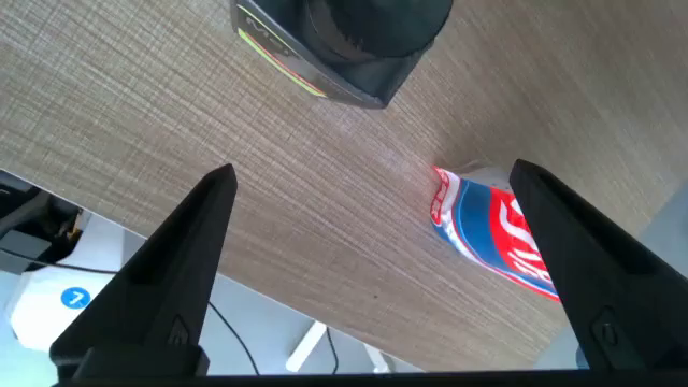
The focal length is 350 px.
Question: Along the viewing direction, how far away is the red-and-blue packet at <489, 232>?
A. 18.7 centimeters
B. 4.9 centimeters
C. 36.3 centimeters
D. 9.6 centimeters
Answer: A. 18.7 centimeters

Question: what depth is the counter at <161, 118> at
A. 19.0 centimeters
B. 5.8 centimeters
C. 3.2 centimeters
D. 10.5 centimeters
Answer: A. 19.0 centimeters

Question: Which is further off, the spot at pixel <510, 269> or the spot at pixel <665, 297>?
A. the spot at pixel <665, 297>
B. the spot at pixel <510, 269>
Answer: B. the spot at pixel <510, 269>

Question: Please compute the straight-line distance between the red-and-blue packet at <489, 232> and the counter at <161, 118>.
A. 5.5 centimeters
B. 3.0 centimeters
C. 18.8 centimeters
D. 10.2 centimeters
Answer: C. 18.8 centimeters

